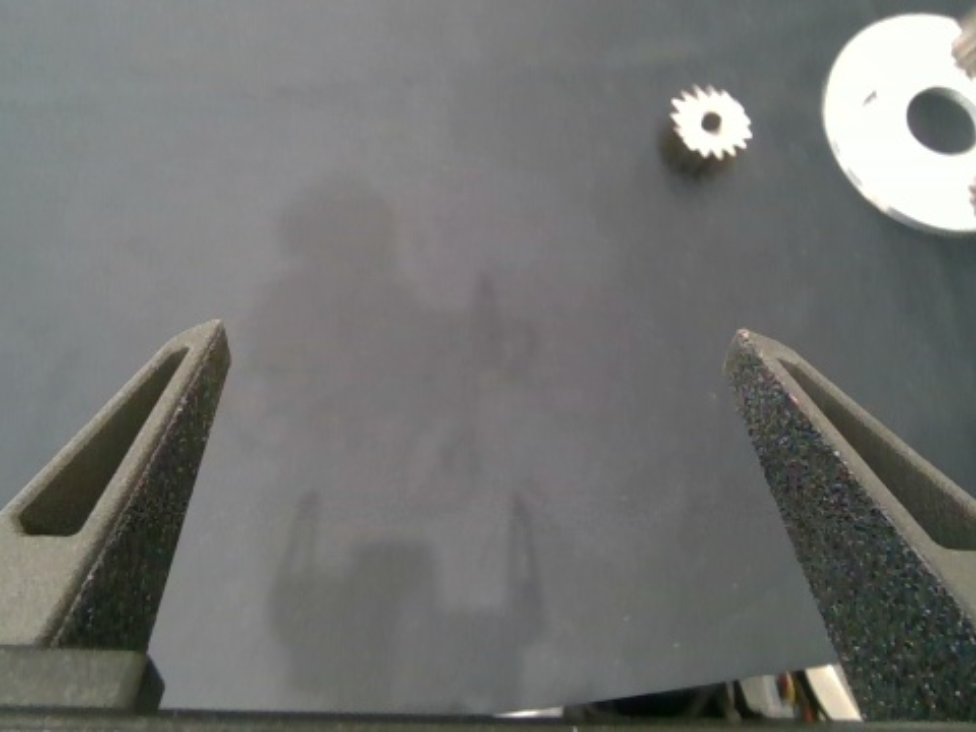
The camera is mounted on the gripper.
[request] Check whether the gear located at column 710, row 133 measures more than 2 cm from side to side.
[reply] yes
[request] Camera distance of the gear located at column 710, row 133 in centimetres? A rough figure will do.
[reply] 36 cm
